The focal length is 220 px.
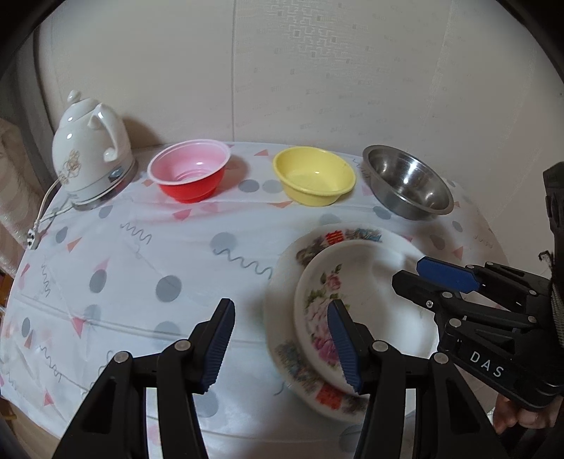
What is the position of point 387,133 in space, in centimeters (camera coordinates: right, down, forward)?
(23.3, -24.3, 38.2)

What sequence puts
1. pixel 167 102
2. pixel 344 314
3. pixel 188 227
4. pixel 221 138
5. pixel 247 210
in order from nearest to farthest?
pixel 344 314
pixel 188 227
pixel 247 210
pixel 167 102
pixel 221 138

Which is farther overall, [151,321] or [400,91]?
[400,91]

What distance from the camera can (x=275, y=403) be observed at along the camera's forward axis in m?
0.150

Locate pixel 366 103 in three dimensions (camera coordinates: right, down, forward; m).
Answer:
(0.168, -0.277, 0.331)

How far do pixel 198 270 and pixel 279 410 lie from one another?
15.9cm

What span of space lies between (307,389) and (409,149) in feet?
1.698

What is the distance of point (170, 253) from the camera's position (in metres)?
0.227

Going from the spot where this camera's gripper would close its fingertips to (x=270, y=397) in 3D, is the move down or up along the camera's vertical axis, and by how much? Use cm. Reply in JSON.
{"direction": "down", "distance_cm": 9.4}

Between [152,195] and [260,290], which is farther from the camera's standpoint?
[152,195]

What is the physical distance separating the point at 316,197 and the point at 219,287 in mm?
158

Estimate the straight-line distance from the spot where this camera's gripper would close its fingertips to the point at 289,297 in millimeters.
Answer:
48

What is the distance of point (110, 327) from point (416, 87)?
0.621 metres

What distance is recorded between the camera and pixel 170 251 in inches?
8.98

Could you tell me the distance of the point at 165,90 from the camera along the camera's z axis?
0.278 metres

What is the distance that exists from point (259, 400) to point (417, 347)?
6.18 inches

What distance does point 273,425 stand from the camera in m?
0.137

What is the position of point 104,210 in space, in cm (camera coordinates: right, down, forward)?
(-27.4, -5.6, 25.3)

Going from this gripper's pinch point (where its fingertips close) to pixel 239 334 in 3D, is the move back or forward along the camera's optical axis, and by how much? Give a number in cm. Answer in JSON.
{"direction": "forward", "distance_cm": 5.5}

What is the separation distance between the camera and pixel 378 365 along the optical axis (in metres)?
0.064

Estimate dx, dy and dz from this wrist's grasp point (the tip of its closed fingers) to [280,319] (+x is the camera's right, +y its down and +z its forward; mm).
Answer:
(1, 23, 33)

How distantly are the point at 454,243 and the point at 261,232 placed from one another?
0.321m

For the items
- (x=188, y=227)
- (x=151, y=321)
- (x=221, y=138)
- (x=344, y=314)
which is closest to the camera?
(x=344, y=314)

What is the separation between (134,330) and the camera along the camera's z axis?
0.170 meters

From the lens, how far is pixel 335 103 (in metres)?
0.335

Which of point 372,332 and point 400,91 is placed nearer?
point 372,332

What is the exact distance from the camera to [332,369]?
15.3cm
